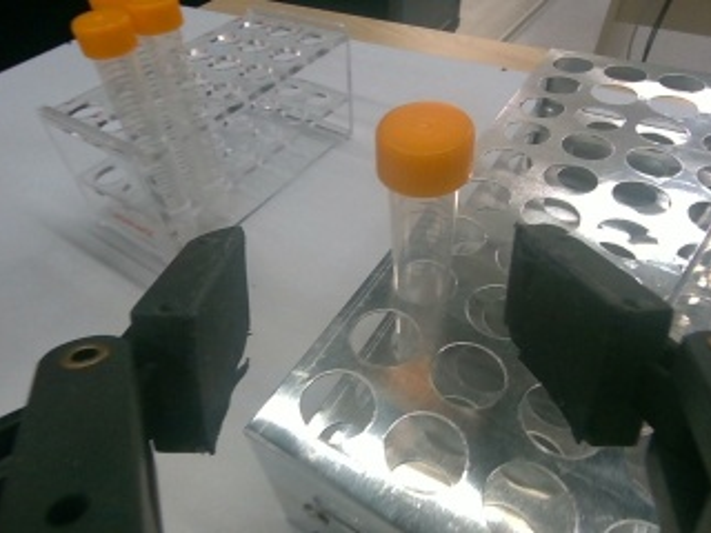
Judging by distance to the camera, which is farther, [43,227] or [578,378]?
[43,227]

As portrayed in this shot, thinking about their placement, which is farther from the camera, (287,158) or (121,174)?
(287,158)

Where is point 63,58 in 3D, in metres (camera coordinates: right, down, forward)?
(-0.276, -0.196, 0.444)

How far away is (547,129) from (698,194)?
59 mm

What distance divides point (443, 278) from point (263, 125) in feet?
0.57

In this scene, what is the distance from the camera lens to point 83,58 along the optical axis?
443mm

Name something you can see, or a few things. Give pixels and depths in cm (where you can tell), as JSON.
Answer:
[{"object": "perforated metal rack", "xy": [585, 167], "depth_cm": 17.9}, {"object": "orange-capped clear plastic tube", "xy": [425, 200]}]

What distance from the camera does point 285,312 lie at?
23.2cm

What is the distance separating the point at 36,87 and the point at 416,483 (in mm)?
463

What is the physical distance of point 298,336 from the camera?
221 mm

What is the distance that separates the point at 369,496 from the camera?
10.4 centimetres

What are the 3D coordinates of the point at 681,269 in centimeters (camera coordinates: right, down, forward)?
(9.5, 0.1, 14.3)

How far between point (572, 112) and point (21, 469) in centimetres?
22.0

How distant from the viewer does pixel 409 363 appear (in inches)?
4.94

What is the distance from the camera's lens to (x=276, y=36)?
28.7cm

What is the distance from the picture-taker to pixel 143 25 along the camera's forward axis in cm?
18.5

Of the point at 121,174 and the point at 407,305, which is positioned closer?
the point at 407,305

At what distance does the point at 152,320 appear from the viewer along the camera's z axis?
0.07 m
